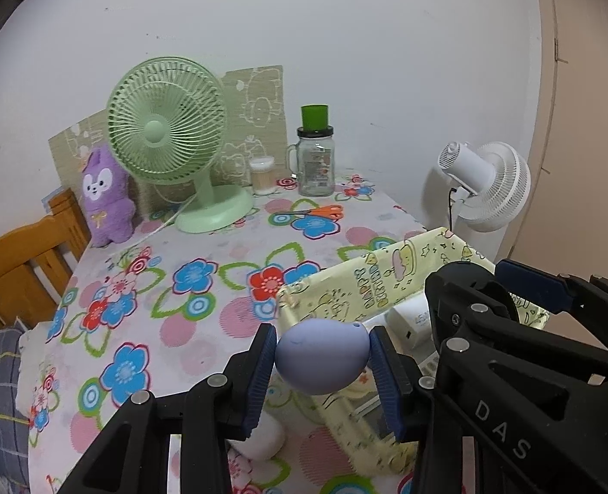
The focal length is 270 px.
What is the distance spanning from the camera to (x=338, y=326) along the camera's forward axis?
11.2 cm

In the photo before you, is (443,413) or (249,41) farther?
(249,41)

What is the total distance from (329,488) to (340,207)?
1.476 ft

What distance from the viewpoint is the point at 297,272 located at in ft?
1.202

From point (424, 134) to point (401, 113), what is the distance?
113 millimetres

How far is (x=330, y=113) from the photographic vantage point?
58.7cm

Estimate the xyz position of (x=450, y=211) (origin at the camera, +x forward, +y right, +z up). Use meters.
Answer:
(0.671, 0.415, 0.107)

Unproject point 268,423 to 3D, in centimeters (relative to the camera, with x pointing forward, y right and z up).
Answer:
(18.8, -3.2, -14.8)

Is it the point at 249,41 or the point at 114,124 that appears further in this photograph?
the point at 249,41

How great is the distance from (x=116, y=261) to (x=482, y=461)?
57.2 cm

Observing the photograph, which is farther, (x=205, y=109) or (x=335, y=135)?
(x=335, y=135)

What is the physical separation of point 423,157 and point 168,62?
0.721 meters

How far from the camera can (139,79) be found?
0.271 m

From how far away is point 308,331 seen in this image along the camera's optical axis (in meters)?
0.110

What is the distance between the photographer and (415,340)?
0.771 feet

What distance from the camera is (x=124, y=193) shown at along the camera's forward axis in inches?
18.58

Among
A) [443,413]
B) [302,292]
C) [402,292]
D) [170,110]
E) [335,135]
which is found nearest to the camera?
[443,413]

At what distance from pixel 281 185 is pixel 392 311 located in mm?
430

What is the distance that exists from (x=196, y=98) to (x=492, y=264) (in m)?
0.413

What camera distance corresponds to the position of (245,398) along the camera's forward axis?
6.7 cm

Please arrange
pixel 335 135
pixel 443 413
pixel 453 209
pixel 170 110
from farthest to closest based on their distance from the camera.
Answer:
pixel 453 209 > pixel 335 135 > pixel 170 110 > pixel 443 413

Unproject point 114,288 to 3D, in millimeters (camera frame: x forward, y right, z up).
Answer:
(367, -326, -64)

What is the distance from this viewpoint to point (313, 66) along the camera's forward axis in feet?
1.668
